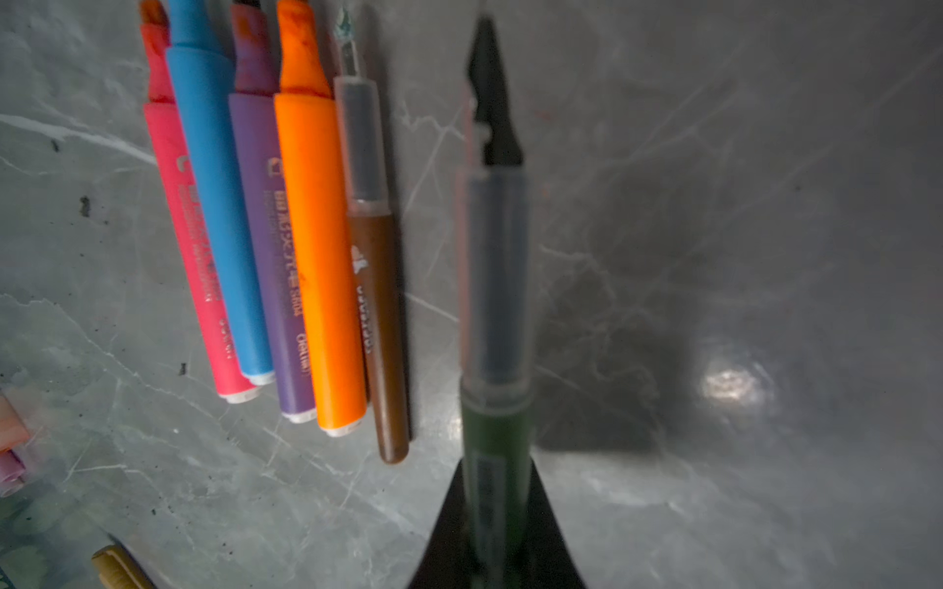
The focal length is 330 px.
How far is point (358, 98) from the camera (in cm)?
7.9
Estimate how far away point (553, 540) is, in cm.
6.5
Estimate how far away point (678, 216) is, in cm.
7.4
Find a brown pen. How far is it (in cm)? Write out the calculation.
Location: (355, 91)
Edges: (350, 237), (394, 233)
Size in the image = sqrt((394 - 350)**2 + (237 - 233)**2) = 44 px
True size ~ 1.1 cm
Depth = focal length * true size / size in the image = 330 * 1.1 / 44 = 8.3 cm
